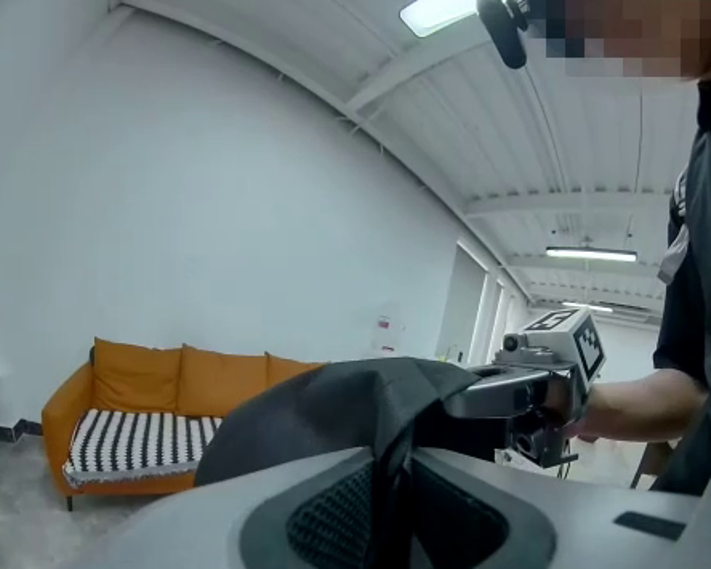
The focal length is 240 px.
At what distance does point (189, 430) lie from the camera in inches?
35.16

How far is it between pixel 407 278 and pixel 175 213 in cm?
201.4

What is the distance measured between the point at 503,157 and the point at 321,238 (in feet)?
5.93

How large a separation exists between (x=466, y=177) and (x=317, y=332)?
220.9 centimetres

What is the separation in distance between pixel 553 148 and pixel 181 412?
10.244ft

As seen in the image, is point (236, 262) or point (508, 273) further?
point (508, 273)

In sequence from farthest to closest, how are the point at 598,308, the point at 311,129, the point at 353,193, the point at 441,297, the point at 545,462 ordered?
the point at 598,308 → the point at 441,297 → the point at 353,193 → the point at 311,129 → the point at 545,462

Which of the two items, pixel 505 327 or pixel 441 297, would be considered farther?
pixel 505 327

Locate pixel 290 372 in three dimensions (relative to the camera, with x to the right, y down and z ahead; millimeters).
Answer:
(-428, 552, 1476)

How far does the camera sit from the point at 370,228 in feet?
7.10

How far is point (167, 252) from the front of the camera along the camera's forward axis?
4.076 ft

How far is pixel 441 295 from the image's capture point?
2898 mm

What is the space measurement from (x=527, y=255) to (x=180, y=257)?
4671 millimetres

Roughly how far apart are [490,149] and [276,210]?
1883 mm

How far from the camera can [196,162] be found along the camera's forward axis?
1318 mm

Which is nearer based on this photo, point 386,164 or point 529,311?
point 386,164

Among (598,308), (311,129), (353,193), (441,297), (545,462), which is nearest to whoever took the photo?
(545,462)

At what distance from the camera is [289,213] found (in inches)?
67.28

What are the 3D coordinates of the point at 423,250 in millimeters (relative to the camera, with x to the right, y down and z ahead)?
(747, -390, 2650)

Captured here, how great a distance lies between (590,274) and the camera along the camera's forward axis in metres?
3.20

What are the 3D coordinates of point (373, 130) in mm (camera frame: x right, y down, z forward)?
(124, -1297, 1931)

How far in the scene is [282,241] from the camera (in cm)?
168.3

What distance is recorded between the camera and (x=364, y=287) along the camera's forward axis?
83.98 inches
